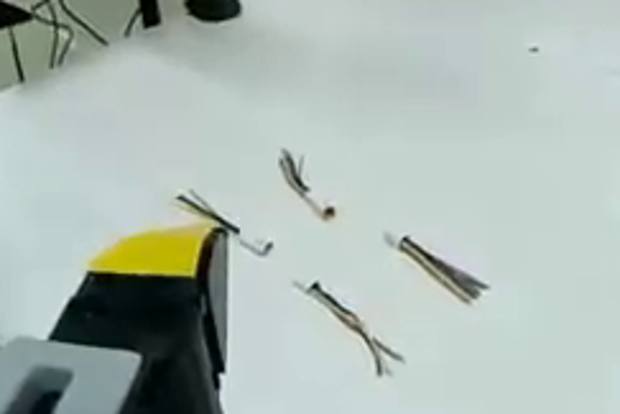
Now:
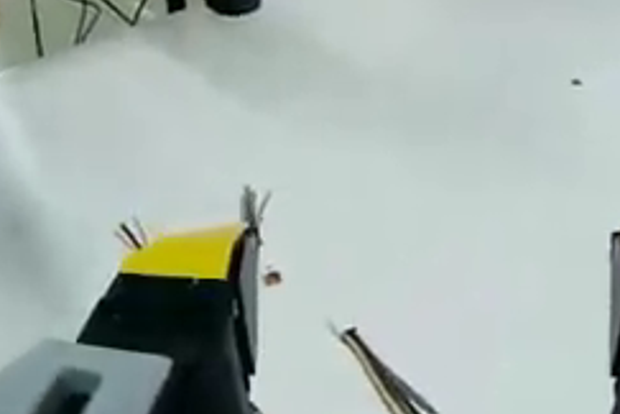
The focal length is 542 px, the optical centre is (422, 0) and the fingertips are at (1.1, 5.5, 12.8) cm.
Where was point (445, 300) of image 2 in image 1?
[471, 215]
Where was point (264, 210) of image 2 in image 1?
[301, 170]
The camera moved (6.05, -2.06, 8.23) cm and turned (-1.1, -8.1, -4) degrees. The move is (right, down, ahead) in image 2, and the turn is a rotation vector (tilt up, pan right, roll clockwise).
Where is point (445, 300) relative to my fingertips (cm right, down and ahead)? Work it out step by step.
Same point in image 1: (471, 215)
Lens distortion: significant, but it mostly cancels in the depth
Without the rotation = (471, 215) rotated by (1.1, 8.1, 4) degrees = (534, 213)
Parallax in x = 534 - 445 = 89 px
Pixels from centre = 534 - 422 = 112 px
Depth = (focal length * move right - pixels from centre * move ahead) / parallax = (542 * 6.05 - 112 * 8.23) / 89 = (3279.1 - 921.76) / 89 = 2357.34 / 89 = 26.5 cm
Right of the camera ≈ 1.3 cm
Down from the camera ≈ 16.5 cm
From the fingertips = (right, down, depth) - fingertips = (1.3, 16.5, 26.5) - (1.1, 5.5, 12.8) = (0.2, 11.0, 13.7) cm
Between the fingers? no
